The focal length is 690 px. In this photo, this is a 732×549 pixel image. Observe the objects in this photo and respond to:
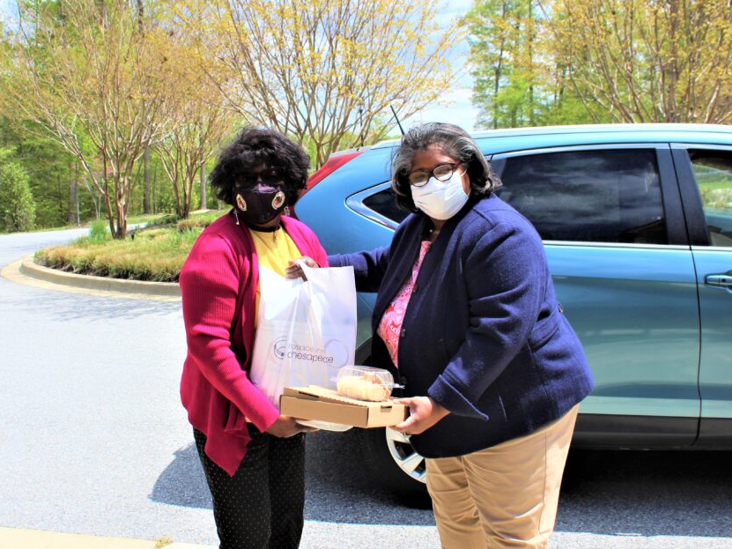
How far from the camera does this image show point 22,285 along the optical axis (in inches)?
455

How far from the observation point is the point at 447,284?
76.4 inches

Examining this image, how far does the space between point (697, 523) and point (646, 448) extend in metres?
0.47

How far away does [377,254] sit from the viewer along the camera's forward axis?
8.33 ft

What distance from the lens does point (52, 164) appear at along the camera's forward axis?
141ft

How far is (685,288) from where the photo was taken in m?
3.14

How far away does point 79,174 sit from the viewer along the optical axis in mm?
39574

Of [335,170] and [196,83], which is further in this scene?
[196,83]

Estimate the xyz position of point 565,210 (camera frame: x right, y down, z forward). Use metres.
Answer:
(0.93, -0.30, 3.35)

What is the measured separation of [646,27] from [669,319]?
10397 millimetres

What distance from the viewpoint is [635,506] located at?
3.51 meters

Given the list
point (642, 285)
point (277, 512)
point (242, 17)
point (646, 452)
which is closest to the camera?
point (277, 512)

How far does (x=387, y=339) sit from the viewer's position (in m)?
2.13

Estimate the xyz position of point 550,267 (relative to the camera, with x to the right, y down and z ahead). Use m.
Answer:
(0.83, -0.03, 3.19)

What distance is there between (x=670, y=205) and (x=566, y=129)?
62 cm

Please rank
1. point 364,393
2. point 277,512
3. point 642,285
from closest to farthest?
1. point 364,393
2. point 277,512
3. point 642,285

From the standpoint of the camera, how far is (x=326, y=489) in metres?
3.70

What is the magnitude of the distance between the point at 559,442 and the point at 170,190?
4915 centimetres

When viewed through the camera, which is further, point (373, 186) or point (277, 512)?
point (373, 186)

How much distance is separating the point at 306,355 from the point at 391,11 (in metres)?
9.67

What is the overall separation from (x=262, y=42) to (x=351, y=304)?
377 inches

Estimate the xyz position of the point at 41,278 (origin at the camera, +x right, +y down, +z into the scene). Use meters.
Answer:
(-5.93, 0.08, 12.33)

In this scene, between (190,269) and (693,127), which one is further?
(693,127)
